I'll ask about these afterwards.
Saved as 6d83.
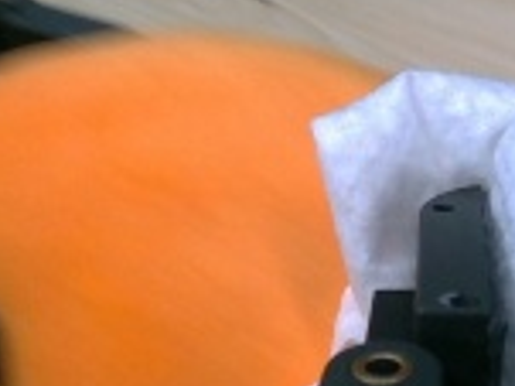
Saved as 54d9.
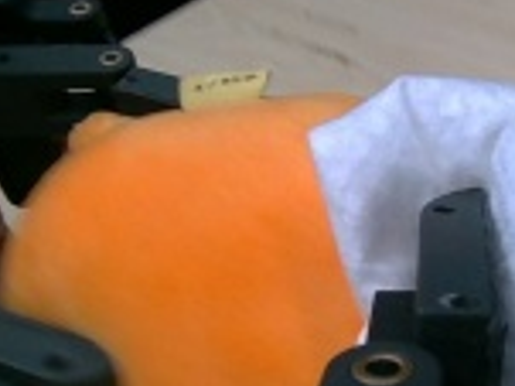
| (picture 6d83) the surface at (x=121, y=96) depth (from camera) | 14.3 centimetres |
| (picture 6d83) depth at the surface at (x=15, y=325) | 13.8 centimetres |
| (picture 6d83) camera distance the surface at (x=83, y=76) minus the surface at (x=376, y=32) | -19.3 centimetres |
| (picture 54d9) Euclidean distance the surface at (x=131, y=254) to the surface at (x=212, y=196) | 1.5 centimetres |
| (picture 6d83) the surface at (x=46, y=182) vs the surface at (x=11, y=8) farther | the surface at (x=11, y=8) |
